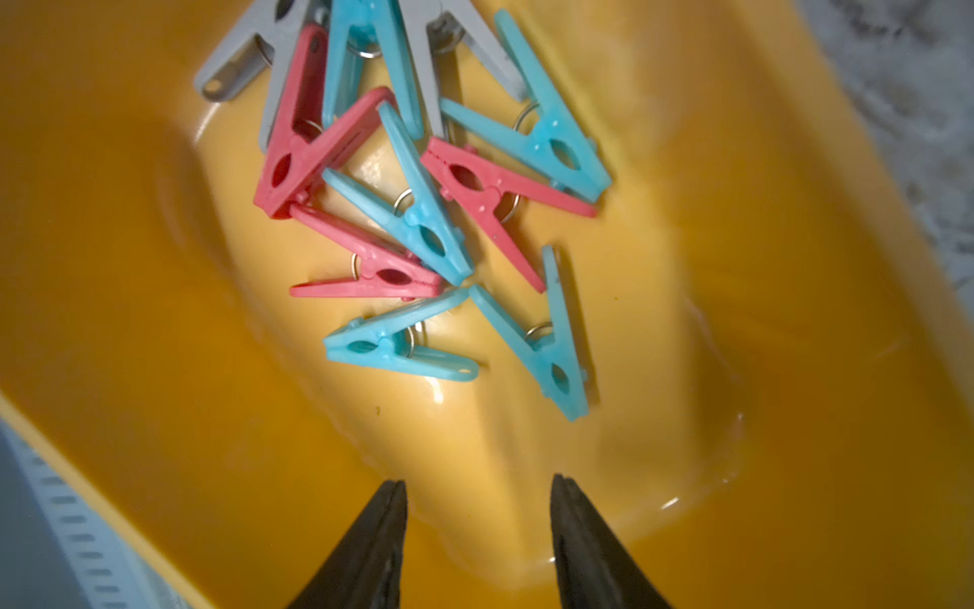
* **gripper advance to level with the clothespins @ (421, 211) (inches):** 1.8
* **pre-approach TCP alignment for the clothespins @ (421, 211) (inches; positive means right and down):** -0.8, -2.5
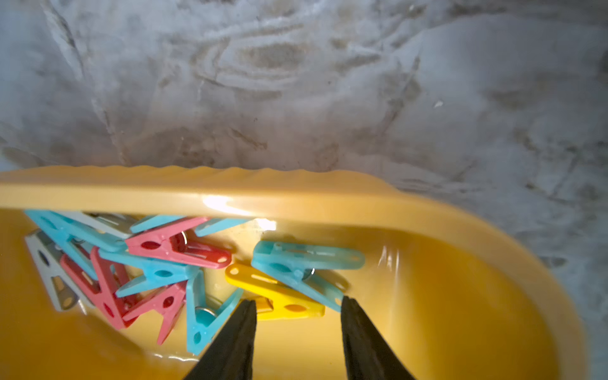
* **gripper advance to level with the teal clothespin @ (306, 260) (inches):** 0.7
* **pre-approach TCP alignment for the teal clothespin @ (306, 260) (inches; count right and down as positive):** 0.1, -0.4
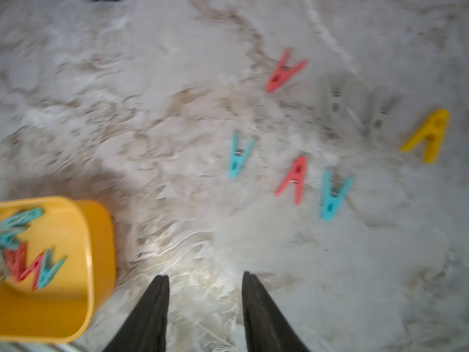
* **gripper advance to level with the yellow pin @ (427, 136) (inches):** 6.5
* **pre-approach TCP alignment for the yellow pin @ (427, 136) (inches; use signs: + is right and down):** 9.9, -0.6
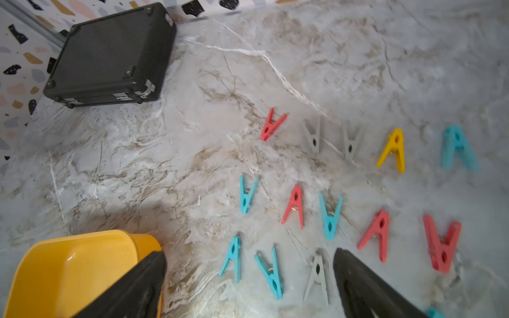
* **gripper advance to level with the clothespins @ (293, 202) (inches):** 5.5
